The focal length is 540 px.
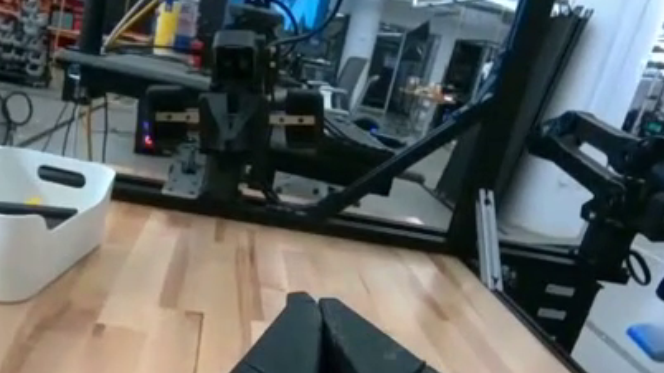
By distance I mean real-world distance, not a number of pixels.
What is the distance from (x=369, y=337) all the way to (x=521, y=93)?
753 millimetres

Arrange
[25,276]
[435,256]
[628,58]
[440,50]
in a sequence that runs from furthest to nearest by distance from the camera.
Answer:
[440,50]
[628,58]
[435,256]
[25,276]

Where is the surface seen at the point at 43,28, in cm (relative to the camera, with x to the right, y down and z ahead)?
(-222.2, -122.0, 397.0)

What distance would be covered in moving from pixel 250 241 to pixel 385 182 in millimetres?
231

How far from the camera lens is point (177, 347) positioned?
1.386 feet

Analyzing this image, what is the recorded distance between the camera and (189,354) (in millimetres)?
417

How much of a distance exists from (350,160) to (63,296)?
0.655 m

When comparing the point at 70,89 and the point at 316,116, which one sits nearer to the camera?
the point at 316,116

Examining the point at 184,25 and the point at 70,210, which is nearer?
the point at 70,210

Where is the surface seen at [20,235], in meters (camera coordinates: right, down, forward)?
(-0.253, 0.039, 0.405)

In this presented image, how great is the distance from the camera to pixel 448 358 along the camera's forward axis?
521 millimetres

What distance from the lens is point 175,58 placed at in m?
1.355

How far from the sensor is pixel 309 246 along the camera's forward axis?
721 mm

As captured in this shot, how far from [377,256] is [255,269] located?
0.209m

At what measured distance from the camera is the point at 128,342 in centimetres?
40.9

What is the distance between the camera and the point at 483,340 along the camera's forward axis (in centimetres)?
58.1

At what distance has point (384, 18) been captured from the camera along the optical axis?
172.84 inches

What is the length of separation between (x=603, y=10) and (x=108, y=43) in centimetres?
308.4

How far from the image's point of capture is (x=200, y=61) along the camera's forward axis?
1372 millimetres

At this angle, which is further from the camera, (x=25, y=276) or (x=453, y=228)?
(x=453, y=228)

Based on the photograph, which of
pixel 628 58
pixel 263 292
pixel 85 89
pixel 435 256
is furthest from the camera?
pixel 628 58

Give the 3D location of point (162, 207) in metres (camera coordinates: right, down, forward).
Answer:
(-0.236, 0.029, 0.724)

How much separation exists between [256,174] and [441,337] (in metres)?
0.350
